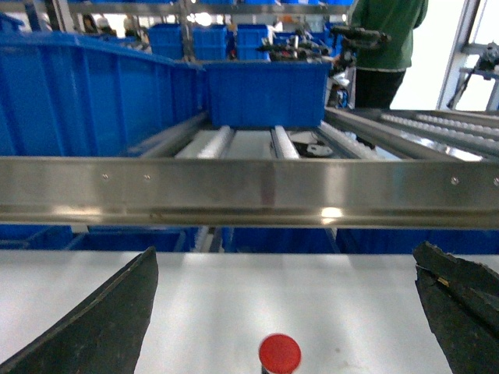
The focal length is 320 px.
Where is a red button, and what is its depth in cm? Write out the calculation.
Position in the image: (280, 353)
Edge pixels: (259, 353), (301, 353)
Span in the image = 301 - 259 = 42 px
Physical span: about 3.8 cm
Depth = focal length * physical span / span in the image = 320 * 3.8 / 42 = 29.0 cm
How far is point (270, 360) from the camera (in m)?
0.283
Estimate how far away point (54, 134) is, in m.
0.423
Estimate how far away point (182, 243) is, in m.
1.018
